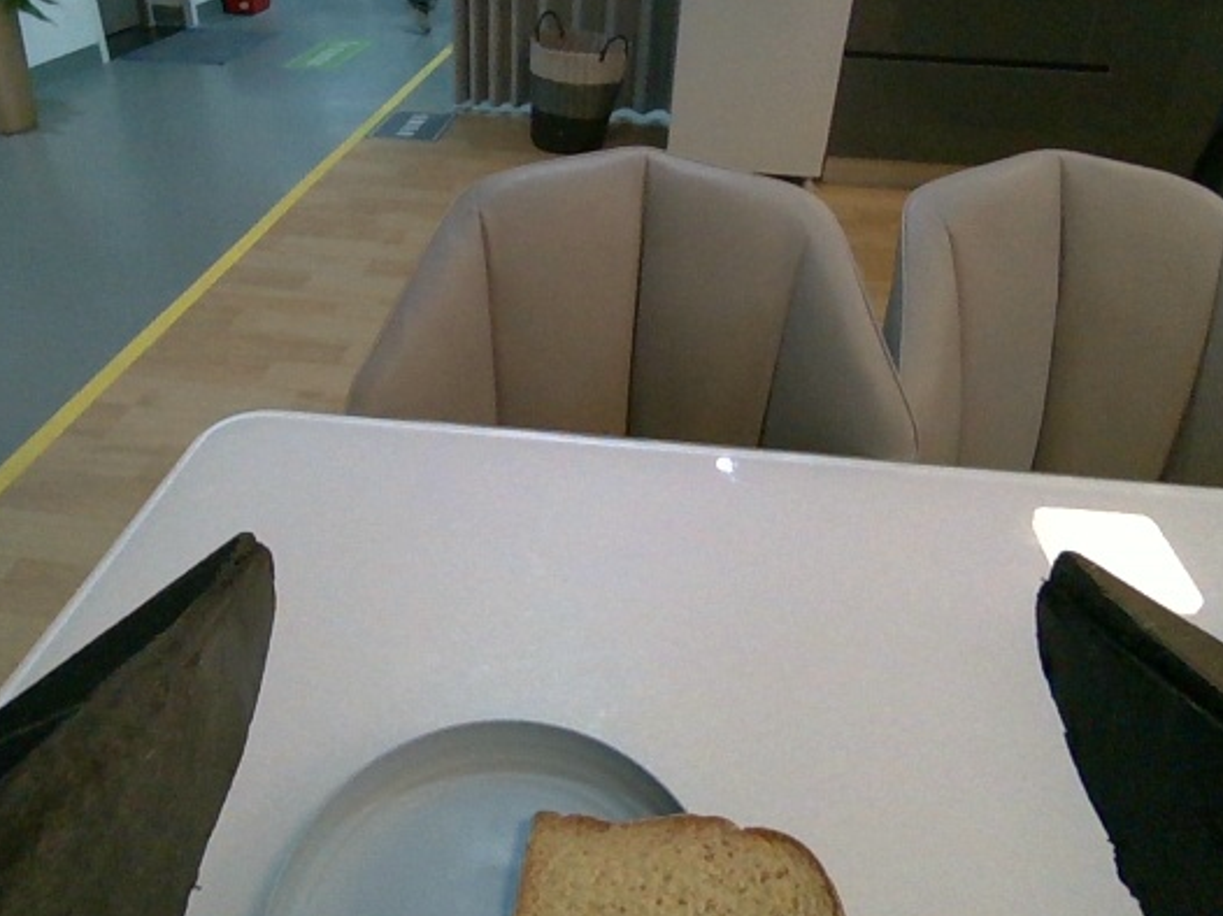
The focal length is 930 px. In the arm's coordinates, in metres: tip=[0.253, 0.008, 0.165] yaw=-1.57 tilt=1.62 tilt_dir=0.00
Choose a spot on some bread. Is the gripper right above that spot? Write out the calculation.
Bread: pixel (677, 879)
Going straight down, the gripper lands: below the picture
Error right in the picture: about 0.049 m
Error up in the picture: about 0.171 m
Picture right, in the arm's axes = (cos(yaw), sin(yaw)) = (cos(-1.57), sin(-1.57)) = (0.001, -1.000)
Picture up, in the arm's axes = (-sin(yaw), cos(yaw)) = (1.000, 0.001)
Move = error right * picture right + error up * picture up = 0.049 * (0.001, -1.000) + 0.171 * (1.000, 0.001) = (0.171, -0.049) m
Target = tip + move = (0.253, 0.008) + (0.171, -0.049) = (0.424, -0.041) m
Distance to move = sqrt(0.171^2 + (-0.049)^2) = 0.178 m
Lined up (within 0.02 m)? 0.178 >= 0.02, so no
